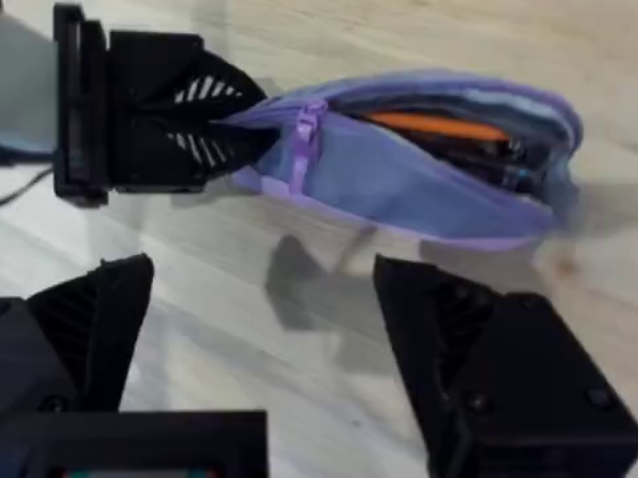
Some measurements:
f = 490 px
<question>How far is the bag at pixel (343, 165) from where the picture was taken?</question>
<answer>It's 28.7 cm away.</answer>
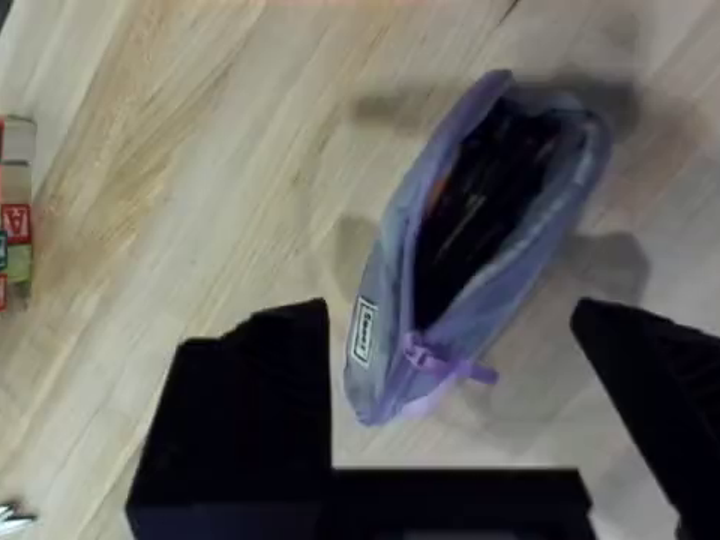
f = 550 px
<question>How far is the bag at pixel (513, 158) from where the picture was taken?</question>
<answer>It's 31.4 cm away.</answer>
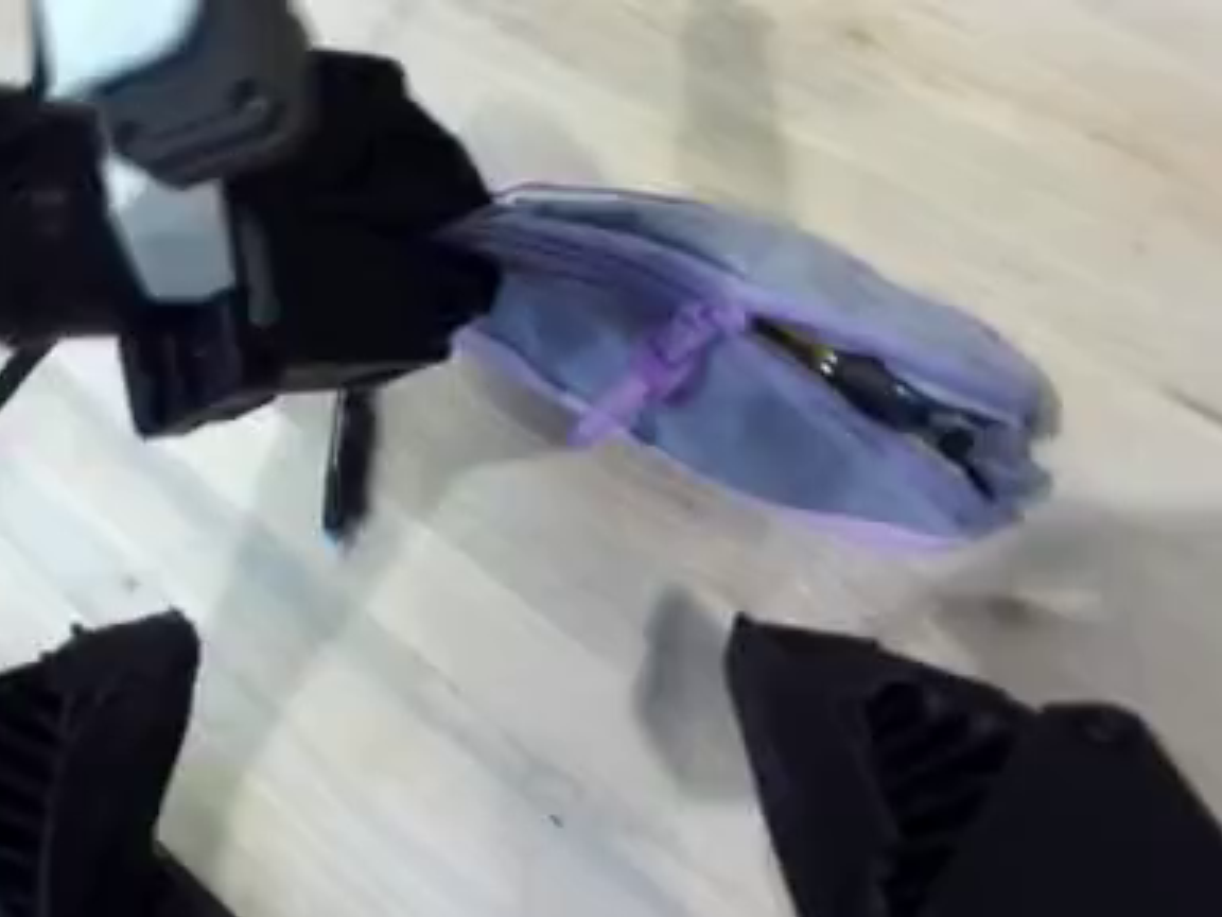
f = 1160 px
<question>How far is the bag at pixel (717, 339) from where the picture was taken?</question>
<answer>It's 34.3 cm away.</answer>
